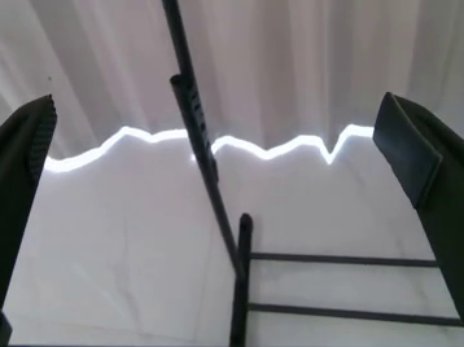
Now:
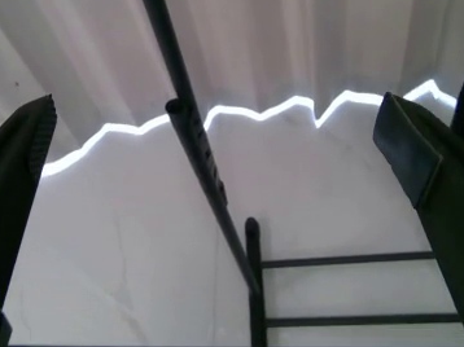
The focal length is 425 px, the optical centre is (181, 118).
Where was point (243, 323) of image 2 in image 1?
[226, 305]
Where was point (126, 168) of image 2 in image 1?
[137, 164]
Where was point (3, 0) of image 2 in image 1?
[45, 0]
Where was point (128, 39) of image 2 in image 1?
[151, 44]
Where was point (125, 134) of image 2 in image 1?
[139, 139]
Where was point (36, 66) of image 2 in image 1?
[67, 61]
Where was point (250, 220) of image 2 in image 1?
[245, 216]
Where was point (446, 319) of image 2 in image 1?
[425, 320]
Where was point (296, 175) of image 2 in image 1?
[293, 181]
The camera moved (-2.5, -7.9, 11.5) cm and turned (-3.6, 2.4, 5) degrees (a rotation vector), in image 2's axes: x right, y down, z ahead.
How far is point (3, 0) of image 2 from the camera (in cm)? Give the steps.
Same point in image 1: (45, 0)
Lens distortion: small
Corrected for the turn = (45, 0) rotated by (3.6, -2.4, -5) degrees = (11, -18)
Shift in y = -18 - 0 = -18 px
Pixels from centre = -18 - 118 = -136 px
Depth = (focal length * move down - pixels from centre * move ahead) / shift = (425 * (-7.9) - (-136) * 11.5) / (-18) = (-3357.5 - (-1564)) / (-18) = -1793.5 / (-18) = 99.6 cm
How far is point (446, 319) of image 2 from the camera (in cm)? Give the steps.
Same point in image 1: (425, 320)
Lens distortion: small
Corrected for the turn = (425, 320) rotated by (3.6, -2.4, -5) degrees = (411, 264)
Shift in y = 264 - 319 = -55 px
Pixels from centre = 264 - 118 = 146 px
Depth = (focal length * move down - pixels from centre * move ahead) / shift = (425 * (-7.9) - 146 * 11.5) / (-55) = (-3357.5 - 1679) / (-55) = -5036.5 / (-55) = 91.6 cm
